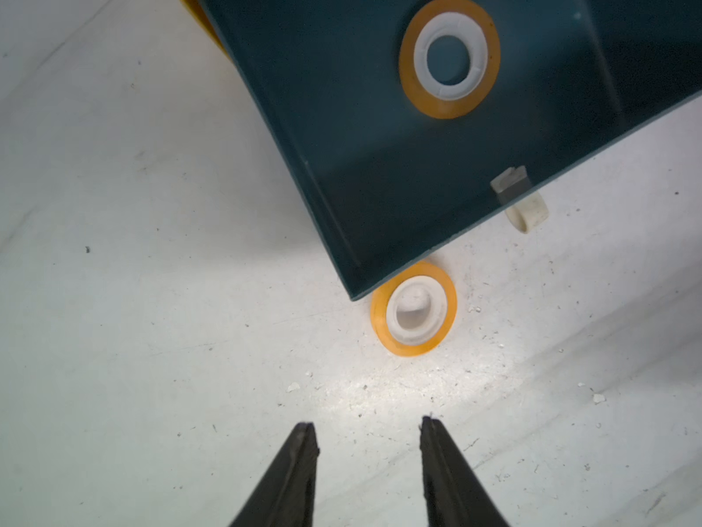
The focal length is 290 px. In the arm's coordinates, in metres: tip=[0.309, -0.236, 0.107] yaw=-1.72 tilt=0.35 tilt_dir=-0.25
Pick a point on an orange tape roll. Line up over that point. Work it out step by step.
Orange tape roll: pixel (411, 332)
Going straight down, the gripper lands at: (351, 331)
Offset right in the picture ≈ 0.038 m
Offset up in the picture ≈ 0.000 m
Picture right, in the arm's axes = (cos(yaw), sin(yaw)) = (cos(-1.72), sin(-1.72)) = (-0.149, -0.989)
Picture up, in the arm's axes = (-sin(yaw), cos(yaw)) = (0.989, -0.149)
Move = offset right × picture right + offset up × picture up = 0.038 × (-0.149, -0.989) + 0.000 × (0.989, -0.149) = (-0.006, -0.038) m
New position = tip + move = (0.309, -0.236) + (-0.006, -0.038) = (0.303, -0.274) m
Distance to move = √((-0.006)² + (-0.038)²) = 0.038 m
Lined up before moving (within 0.02 m)? 0.038 ≥ 0.02, so no
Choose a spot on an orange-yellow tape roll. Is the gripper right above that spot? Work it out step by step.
Orange-yellow tape roll: pixel (443, 108)
Going straight down, the gripper lands at: (351, 331)
Offset right in the picture ≈ 0.053 m
Offset up in the picture ≈ 0.124 m
Picture right, in the arm's axes = (cos(yaw), sin(yaw)) = (cos(-1.72), sin(-1.72)) = (-0.149, -0.989)
Picture up, in the arm's axes = (-sin(yaw), cos(yaw)) = (0.989, -0.149)
Move = offset right × picture right + offset up × picture up = 0.053 × (-0.149, -0.989) + 0.124 × (0.989, -0.149) = (0.115, -0.071) m
New position = tip + move = (0.309, -0.236) + (0.115, -0.071) = (0.424, -0.307) m
Distance to move = √(0.115² + (-0.071)²) = 0.135 m
Lined up (within 0.02 m)? 0.135 ≥ 0.02, so no
